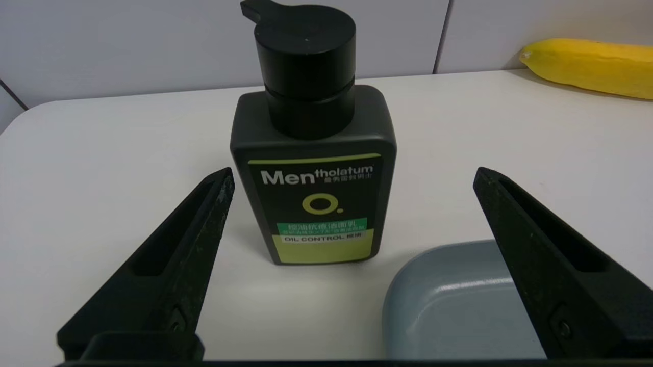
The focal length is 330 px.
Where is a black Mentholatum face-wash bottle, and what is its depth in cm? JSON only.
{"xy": [314, 144], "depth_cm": 11.9}
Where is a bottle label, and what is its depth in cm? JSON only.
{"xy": [318, 191], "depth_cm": 13.7}
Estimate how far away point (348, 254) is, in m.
0.185
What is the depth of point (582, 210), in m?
0.213
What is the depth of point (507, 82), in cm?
30.8
